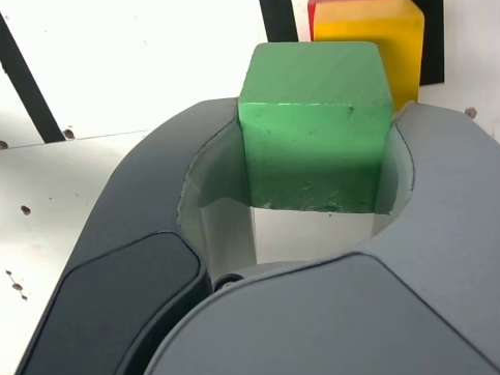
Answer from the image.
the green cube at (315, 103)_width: 3.6 cm
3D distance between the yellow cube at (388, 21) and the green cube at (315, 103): 7.1 cm
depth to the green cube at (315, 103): 9.9 cm
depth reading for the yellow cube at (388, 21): 14.9 cm
